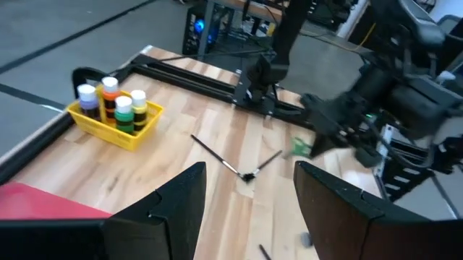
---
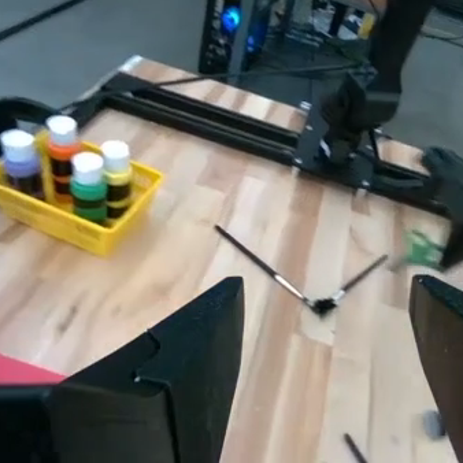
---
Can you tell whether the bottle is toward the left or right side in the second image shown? left
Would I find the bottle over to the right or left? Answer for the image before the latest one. left
